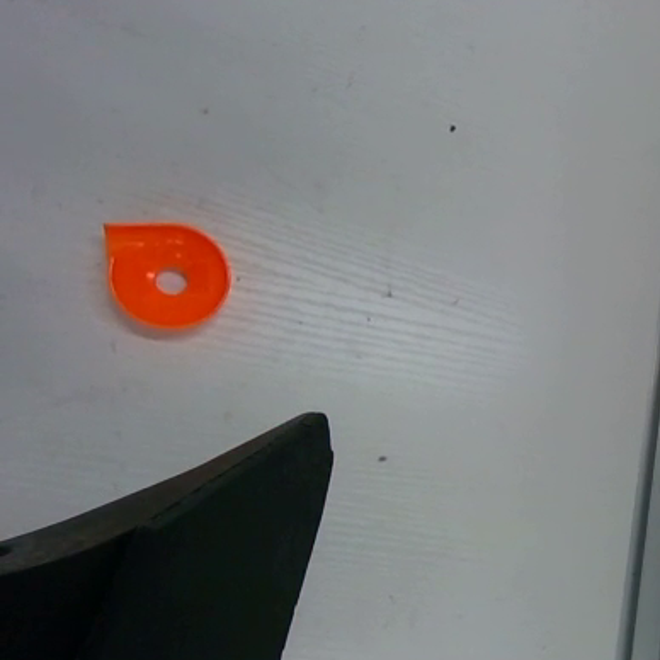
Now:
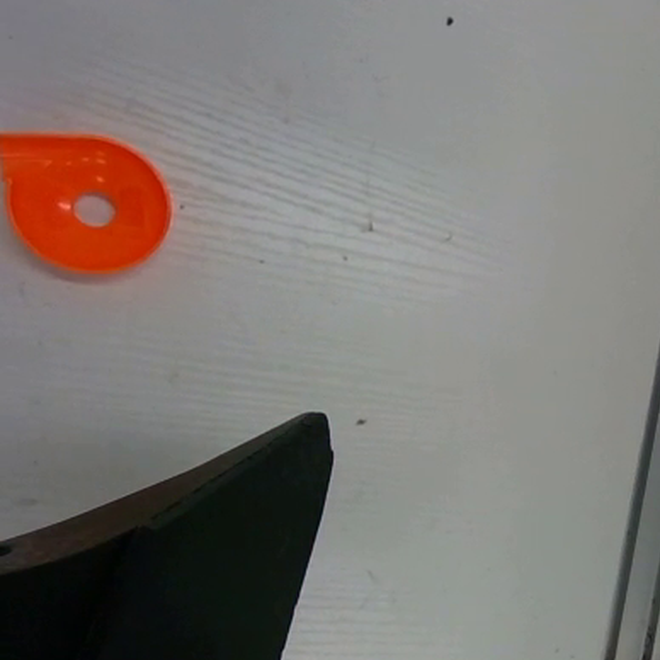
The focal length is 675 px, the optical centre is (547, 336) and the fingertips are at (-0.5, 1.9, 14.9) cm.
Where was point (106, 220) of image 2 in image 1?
[180, 289]
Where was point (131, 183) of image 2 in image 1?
[200, 260]
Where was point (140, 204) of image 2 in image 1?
[206, 277]
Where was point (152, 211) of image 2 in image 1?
[215, 282]
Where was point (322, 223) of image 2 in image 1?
[350, 291]
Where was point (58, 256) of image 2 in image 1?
[143, 316]
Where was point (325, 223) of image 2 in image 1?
[352, 291]
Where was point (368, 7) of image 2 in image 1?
[387, 123]
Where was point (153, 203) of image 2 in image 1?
[217, 276]
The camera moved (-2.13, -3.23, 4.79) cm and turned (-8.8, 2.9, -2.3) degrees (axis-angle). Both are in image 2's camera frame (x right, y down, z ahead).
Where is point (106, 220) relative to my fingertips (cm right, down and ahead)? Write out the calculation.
In image 1: (180, 289)
Lens distortion: small
With the camera's turn undone = (180, 289) rotated by (8.8, -2.9, 2.3) degrees = (129, 163)
Parallax in y = 163 − 220 = -57 px
Pixels from centre = 163 − 336 = -173 px
Depth = (focal length × move down − pixels from centre × move ahead) / parallax = (675 × (-3.23) − (-173) × 4.79) / (-57) = (-2180.25 − (-828.67)) / (-57) = -1351.58 / (-57) = 23.7 cm
Right of the camera ≈ -15.7 cm
Down from the camera ≈ -4.1 cm
From the fingertips = (right, down, depth) − fingertips = (-15.7, -4.1, 23.7) − (-0.5, 1.9, 14.9) = (-15.2, -6.0, 8.8) cm
If I closed now, would that point be between the fingertips? no
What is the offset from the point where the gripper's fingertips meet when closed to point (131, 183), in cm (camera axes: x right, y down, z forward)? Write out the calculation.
In image 1: (200, 260)
Lens distortion: small
With the camera's turn undone = (200, 260) rotated by (8.8, -2.9, 2.3) degrees = (149, 133)
Parallax in y = 133 − 183 = -50 px
Pixels from centre = 133 − 336 = -203 px
Depth = (focal length × move down − pixels from centre × move ahead) / parallax = (675 × (-3.23) − (-203) × 4.79) / (-50) = (-2180.25 − (-972.37)) / (-50) = -1207.88 / (-50) = 24.2 cm
Right of the camera ≈ -15.2 cm
Down from the camera ≈ -5.6 cm
From the fingertips = (right, down, depth) − fingertips = (-15.2, -5.6, 24.2) − (-0.5, 1.9, 14.9) = (-14.7, -7.5, 9.3) cm
If I closed now, would that point be between the fingertips? no
